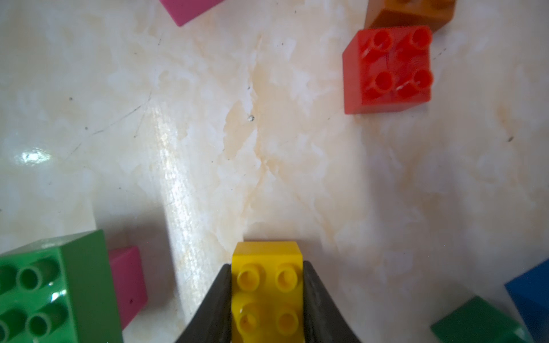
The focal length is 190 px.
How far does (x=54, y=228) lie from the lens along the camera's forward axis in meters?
0.110

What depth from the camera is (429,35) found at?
0.083m

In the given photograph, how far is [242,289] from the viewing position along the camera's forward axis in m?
0.081

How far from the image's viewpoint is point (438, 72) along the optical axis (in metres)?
0.106

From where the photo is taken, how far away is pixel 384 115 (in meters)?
0.106

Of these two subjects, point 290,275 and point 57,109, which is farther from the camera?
point 57,109

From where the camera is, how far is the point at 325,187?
0.107 m

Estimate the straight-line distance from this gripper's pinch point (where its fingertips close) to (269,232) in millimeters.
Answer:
21

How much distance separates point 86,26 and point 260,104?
0.105m

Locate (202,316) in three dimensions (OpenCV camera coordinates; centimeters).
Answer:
(-2.2, 4.7, 6.4)

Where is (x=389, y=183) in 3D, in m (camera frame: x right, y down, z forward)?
(0.067, 0.008, 0.107)

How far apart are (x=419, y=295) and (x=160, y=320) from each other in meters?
0.147

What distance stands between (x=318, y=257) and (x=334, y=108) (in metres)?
0.078

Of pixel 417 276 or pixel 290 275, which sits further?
pixel 417 276

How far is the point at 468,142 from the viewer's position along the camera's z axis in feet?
0.349

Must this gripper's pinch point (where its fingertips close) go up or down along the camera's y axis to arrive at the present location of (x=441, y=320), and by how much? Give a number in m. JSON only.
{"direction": "down", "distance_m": 0.029}

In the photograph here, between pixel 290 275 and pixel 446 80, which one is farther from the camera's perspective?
pixel 446 80

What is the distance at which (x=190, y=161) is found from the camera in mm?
108

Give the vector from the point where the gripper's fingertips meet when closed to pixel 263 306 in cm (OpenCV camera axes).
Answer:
(-0.3, 0.5, -1.4)

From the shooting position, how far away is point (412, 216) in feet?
0.352

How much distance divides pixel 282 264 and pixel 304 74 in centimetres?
9.1

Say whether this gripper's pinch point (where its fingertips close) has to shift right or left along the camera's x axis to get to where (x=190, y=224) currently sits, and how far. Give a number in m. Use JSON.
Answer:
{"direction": "left", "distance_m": 0.045}

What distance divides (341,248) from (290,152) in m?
0.058

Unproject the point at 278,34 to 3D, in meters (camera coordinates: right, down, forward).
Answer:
(0.005, -0.068, 0.106)

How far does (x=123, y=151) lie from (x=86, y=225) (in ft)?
0.147
